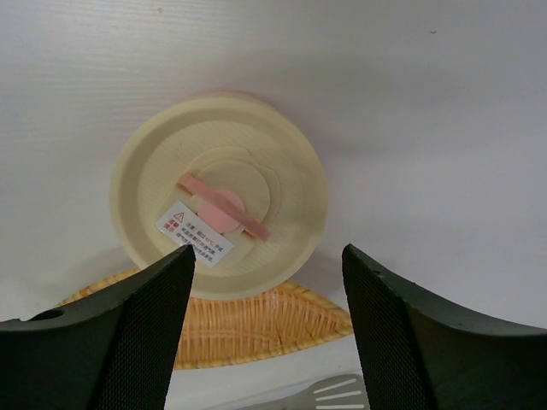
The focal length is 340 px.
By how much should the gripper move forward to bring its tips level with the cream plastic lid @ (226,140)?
54 mm
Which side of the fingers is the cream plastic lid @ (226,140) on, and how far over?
Left 19 mm
